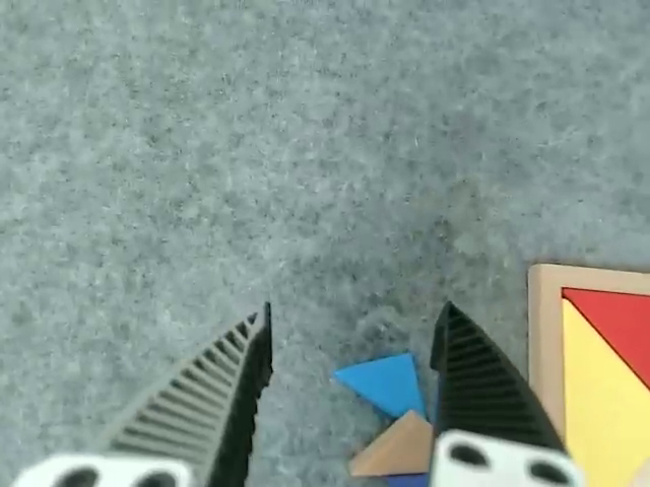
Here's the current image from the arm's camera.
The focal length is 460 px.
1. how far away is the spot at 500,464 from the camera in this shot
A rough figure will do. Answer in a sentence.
The spot at 500,464 appears at a camera distance of 7 cm.
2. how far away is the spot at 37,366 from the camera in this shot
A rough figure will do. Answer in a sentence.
The range from the camera to the spot at 37,366 is 18 cm.
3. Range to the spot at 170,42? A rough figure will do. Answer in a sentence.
The z-distance from the camera to the spot at 170,42 is 21 cm.
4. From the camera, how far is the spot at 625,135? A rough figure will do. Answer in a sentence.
The camera sees the spot at 625,135 at a depth of 22 cm.
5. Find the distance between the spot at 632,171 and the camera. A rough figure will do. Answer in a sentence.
From the lens, the spot at 632,171 is about 21 cm away.
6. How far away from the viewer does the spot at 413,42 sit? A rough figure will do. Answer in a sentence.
Measured from the camera, the spot at 413,42 is 22 cm away.
